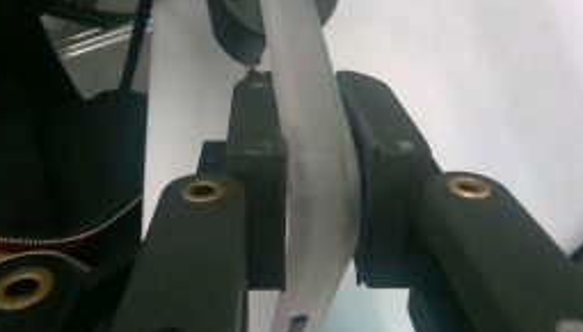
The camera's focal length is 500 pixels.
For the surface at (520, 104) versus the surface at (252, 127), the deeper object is the surface at (520, 104).
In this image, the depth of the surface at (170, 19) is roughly 35.1cm.
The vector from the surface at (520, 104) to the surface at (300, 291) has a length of 19.3cm.
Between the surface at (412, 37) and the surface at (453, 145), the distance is 7.4cm.
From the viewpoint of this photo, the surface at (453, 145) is 24.4cm away.
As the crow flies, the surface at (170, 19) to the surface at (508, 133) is 24.0cm.
